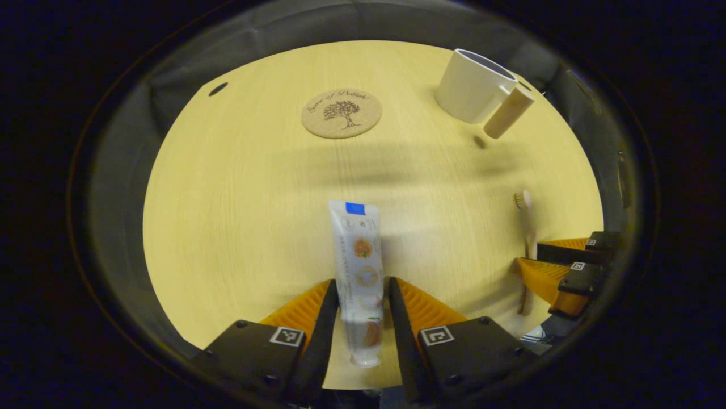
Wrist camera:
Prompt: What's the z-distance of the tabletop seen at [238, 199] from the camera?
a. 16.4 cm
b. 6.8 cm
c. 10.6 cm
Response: a

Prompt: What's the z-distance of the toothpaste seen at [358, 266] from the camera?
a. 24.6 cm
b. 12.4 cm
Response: b

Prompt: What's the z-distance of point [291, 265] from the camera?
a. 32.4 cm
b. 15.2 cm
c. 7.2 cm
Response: b

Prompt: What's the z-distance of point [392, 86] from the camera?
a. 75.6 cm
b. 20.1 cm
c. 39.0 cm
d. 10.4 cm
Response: b

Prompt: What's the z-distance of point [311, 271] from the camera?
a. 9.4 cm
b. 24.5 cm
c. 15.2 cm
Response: c

